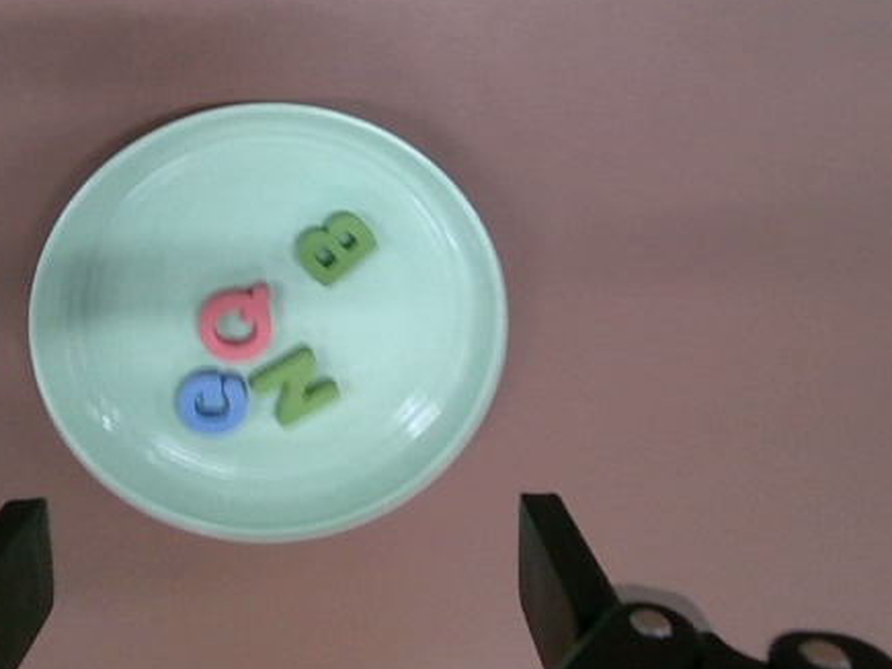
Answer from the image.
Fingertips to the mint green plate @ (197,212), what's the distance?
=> 18.7 cm
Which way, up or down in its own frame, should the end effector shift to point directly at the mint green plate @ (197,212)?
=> up
